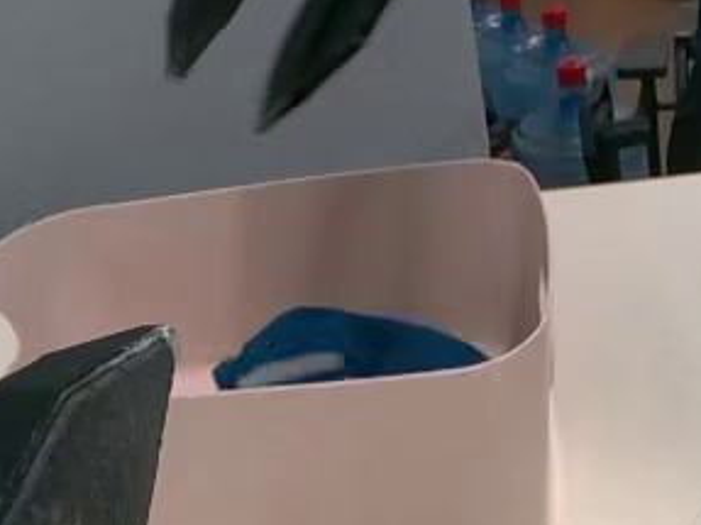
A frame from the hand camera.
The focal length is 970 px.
<question>What's the length of the vector from pixel (465, 272) to pixel (457, 401)? Use centimetres.</question>
<answer>15.7 cm</answer>
<question>what depth is pixel (81, 421) at
Use centimetres.</question>
<answer>7.7 cm</answer>
<question>Depth estimate for pixel (306, 211), please. Use centimetres.</question>
<answer>43.9 cm</answer>
